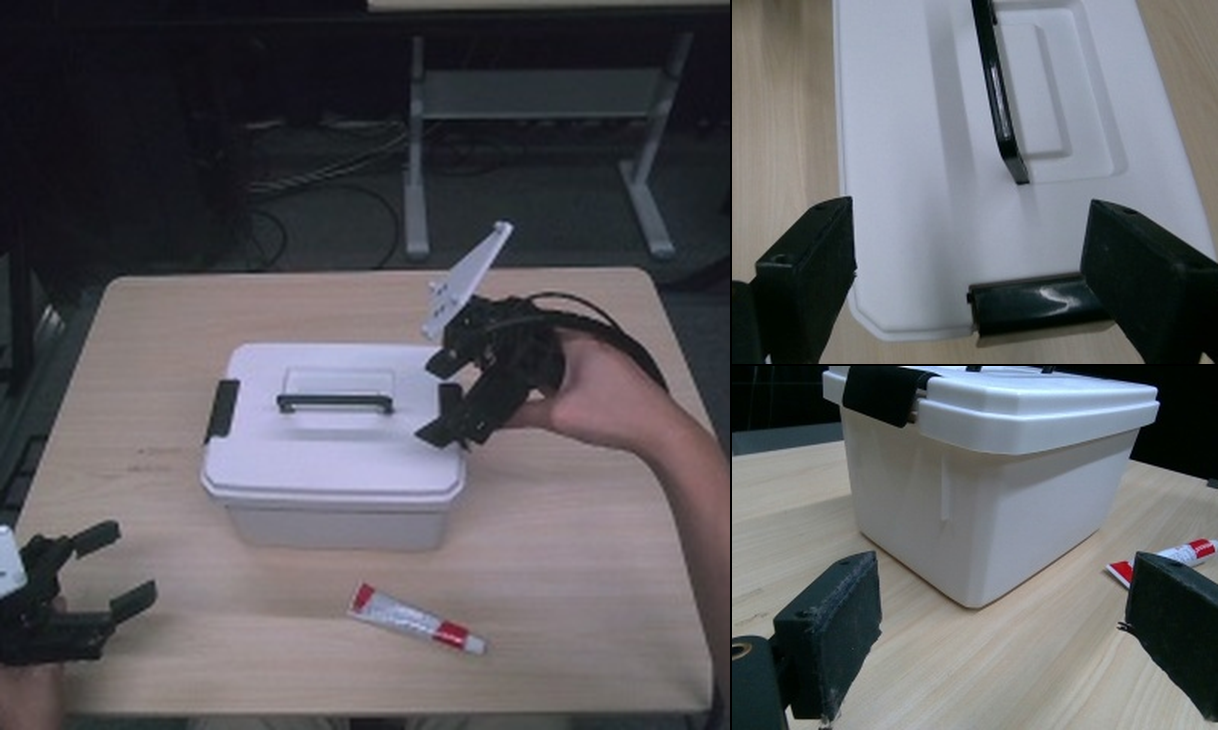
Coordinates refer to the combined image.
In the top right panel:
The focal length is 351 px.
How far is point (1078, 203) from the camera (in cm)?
17.0
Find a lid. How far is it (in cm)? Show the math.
Pixel: (916, 161)
Edges: (840, 173), (1183, 144)
Apparent size = sqrt((1183 - 840)^2 + (173 - 144)^2) = 344 px
Real size ≈ 17.7 cm
Distance = focal length * real size / apparent size = 351 * 17.7 / 344 = 18.1 cm
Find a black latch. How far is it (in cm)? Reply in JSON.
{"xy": [1032, 308], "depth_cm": 15.5}
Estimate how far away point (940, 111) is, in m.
0.180
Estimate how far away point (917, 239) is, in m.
0.161
